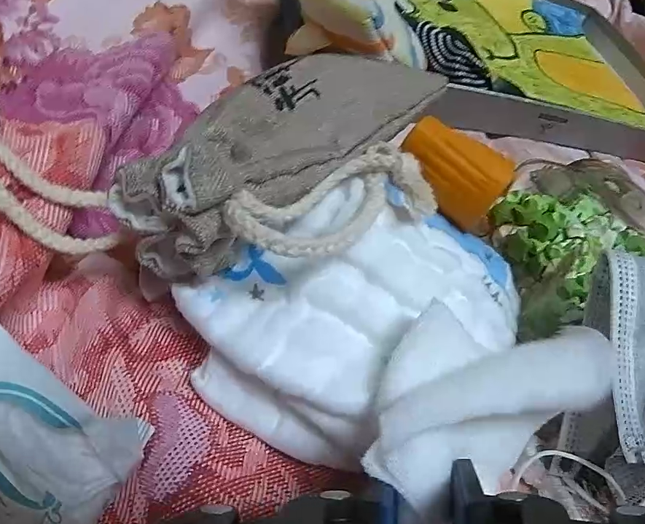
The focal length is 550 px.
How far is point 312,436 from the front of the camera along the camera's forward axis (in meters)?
0.16

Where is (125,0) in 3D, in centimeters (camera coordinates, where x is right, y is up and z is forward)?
(-11.7, 15.0, 27.2)

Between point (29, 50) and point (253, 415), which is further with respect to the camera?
point (29, 50)

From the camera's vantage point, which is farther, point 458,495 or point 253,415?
point 253,415

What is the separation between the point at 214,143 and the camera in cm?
16.4

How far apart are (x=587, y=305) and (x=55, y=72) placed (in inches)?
9.78

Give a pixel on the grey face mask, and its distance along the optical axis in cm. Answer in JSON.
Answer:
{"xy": [644, 351], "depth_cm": 16.3}

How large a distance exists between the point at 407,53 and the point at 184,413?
22.7 cm

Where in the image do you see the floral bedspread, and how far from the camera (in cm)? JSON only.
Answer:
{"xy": [76, 9], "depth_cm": 24.3}

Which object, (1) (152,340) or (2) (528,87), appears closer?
(1) (152,340)

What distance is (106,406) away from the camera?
0.16m

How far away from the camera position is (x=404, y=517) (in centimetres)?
12.3

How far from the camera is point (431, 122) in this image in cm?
19.5

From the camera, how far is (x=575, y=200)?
0.27 metres

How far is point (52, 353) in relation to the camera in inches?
6.68

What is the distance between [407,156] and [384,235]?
30 mm

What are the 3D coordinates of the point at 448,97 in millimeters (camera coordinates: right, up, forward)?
(73, 102, 316)

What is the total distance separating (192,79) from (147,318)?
0.16 meters

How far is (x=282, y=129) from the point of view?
0.18 m
